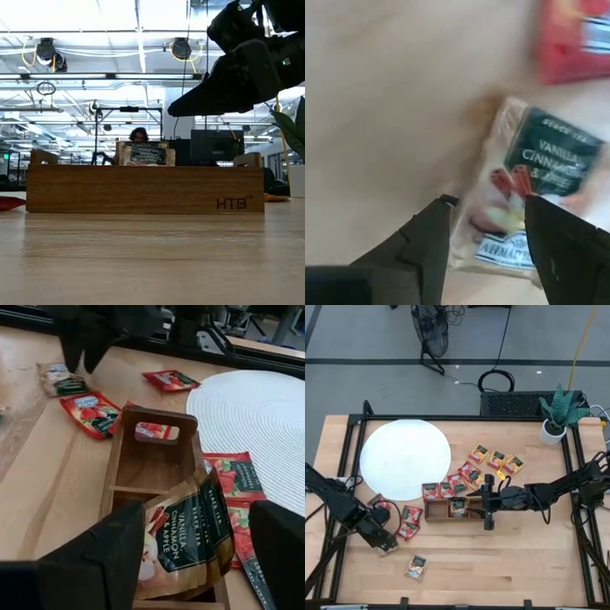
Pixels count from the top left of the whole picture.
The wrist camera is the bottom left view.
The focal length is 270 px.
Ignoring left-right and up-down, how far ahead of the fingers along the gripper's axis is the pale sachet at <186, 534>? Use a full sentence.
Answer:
In the gripper's forward direction, the gap from the tips to the pale sachet at <186, 534> measures 1.4 inches.
